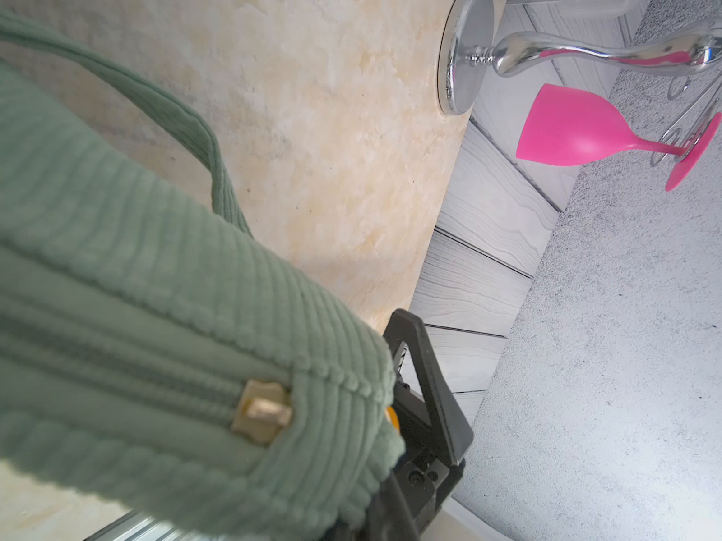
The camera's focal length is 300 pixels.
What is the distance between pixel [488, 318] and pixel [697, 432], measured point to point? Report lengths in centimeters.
Straight line: 36.9 centimeters.
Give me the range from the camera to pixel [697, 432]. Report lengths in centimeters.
It's 53.5 centimeters away.
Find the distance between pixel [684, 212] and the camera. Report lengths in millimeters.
560 millimeters or so.
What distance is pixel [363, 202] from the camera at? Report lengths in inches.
Maybe 15.9 inches.
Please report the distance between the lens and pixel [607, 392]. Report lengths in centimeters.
61.5 centimeters from the camera.
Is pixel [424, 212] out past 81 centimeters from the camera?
no
